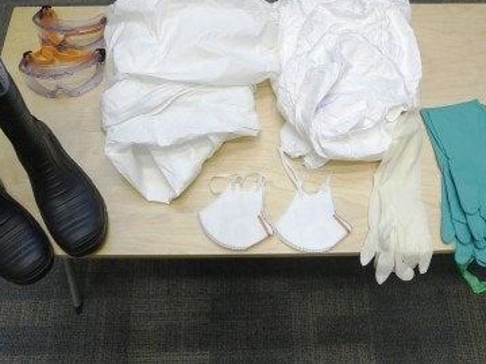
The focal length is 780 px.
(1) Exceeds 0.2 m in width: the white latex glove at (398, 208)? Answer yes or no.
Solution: no
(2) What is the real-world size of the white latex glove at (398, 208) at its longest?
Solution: around 0.30 m
